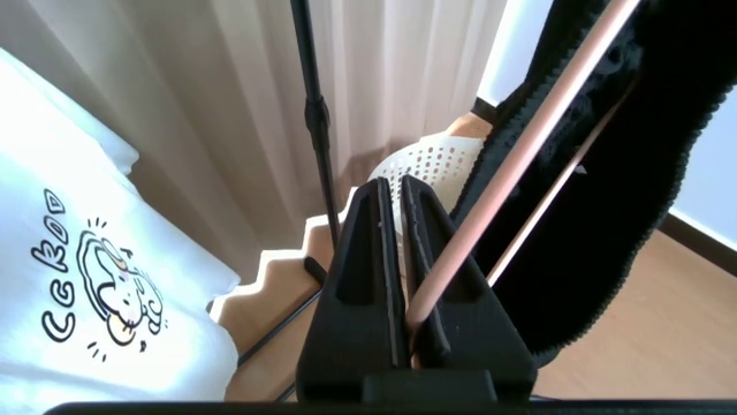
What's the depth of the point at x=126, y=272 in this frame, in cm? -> 50.7cm
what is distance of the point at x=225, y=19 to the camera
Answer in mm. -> 586mm
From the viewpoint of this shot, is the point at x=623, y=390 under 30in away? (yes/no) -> no
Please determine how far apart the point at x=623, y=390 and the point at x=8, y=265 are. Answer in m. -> 1.291m
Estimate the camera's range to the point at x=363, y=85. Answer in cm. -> 97.2cm
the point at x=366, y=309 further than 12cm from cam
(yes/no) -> no
